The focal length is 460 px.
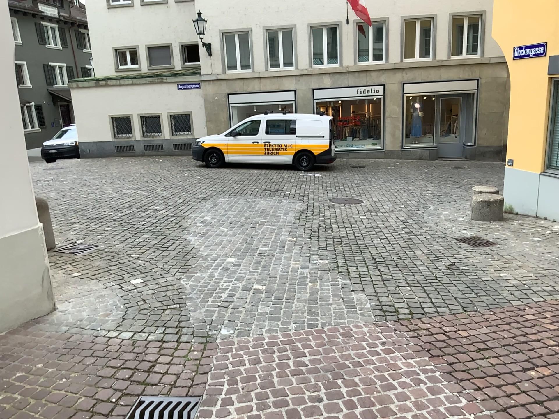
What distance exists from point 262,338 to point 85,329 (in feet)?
4.50

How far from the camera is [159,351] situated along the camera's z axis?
3.28 meters

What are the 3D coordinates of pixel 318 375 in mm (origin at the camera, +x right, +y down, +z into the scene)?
(279, 1048, 2938)

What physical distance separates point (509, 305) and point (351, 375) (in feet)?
6.43

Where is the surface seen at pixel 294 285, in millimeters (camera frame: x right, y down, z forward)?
(196, 745, 4543)

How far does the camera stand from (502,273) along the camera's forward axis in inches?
193

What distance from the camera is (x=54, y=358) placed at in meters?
3.16

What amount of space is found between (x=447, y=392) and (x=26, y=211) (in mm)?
3316

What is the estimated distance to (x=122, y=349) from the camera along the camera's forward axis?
3295 millimetres

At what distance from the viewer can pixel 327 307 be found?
13.3 ft

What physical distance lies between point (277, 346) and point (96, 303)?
175 centimetres

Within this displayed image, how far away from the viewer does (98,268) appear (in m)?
4.93

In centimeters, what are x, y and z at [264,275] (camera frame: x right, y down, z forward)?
(-11, 68, 482)

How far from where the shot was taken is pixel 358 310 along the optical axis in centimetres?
401

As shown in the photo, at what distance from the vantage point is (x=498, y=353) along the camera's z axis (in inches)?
126

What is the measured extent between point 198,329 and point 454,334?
196 cm

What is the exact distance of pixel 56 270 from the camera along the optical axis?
191 inches
